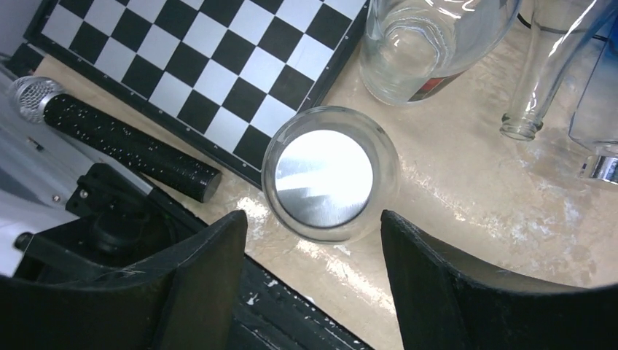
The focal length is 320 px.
the spot at pixel (339,102)/the spot at pixel (518,138) farther from lens	The spot at pixel (339,102)
closer to viewer the spot at pixel (100,82) vs the spot at pixel (208,310)	The spot at pixel (208,310)
viewer distance to the spot at pixel (517,31)	322 mm
the spot at pixel (208,55) depth (from camera)	324 mm
Euclidean the spot at pixel (208,310)–the spot at pixel (517,31)	382 mm
depth of the spot at pixel (310,17)	316 mm
